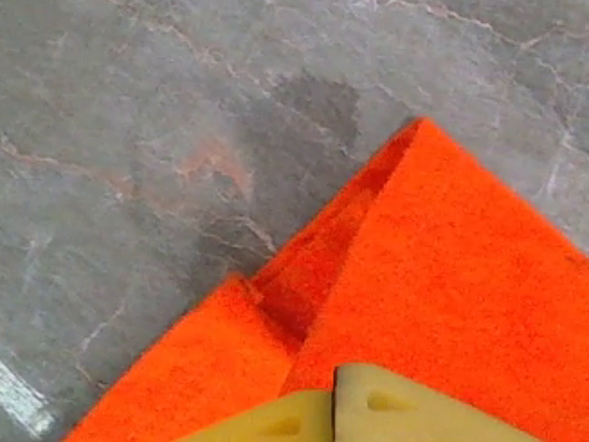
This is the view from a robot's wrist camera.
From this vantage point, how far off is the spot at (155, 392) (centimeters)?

Around 18.6 centimeters.

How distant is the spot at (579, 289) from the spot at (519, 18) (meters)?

I'd say 0.072 meters.

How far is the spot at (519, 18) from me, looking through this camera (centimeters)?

Looks like 17.7 centimeters.

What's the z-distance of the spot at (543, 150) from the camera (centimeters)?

About 18.2 centimeters.

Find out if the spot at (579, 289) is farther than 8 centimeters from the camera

Yep.

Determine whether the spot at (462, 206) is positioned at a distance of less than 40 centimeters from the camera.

Yep.

